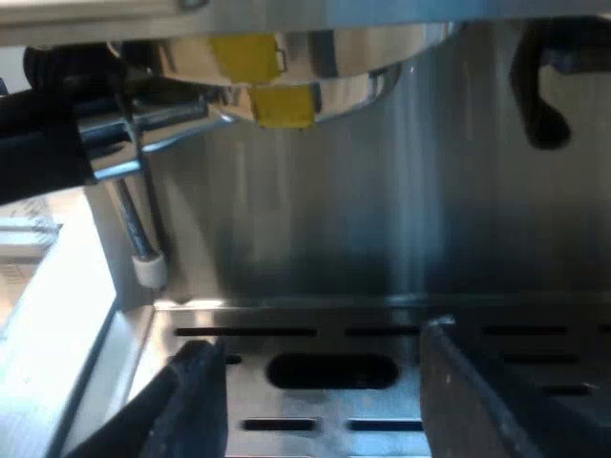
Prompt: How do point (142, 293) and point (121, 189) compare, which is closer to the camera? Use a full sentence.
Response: Between point (121, 189) and point (142, 293), the nearer to the camera turns out to be point (121, 189).

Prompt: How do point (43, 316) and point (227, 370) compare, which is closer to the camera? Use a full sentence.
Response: Between point (227, 370) and point (43, 316), the nearer to the camera turns out to be point (227, 370).

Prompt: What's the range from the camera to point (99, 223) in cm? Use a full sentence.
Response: The depth of point (99, 223) is 26.4 cm.

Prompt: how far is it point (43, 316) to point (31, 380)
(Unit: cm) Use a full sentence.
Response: Point (31, 380) lies at a distance from point (43, 316) of about 4.1 cm.

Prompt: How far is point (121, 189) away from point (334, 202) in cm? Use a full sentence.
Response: The estimated distance from point (334, 202) to point (121, 189) is 8.8 cm.

